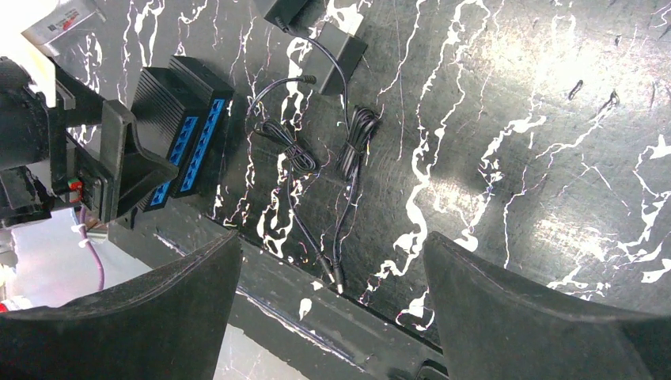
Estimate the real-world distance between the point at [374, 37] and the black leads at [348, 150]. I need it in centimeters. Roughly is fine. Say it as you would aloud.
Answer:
Nine centimetres
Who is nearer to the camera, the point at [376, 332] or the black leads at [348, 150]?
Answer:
The black leads at [348, 150]
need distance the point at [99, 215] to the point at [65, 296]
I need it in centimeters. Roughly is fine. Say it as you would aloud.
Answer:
Fifty-one centimetres
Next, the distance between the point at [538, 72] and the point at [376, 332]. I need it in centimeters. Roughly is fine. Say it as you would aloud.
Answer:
Twenty-six centimetres
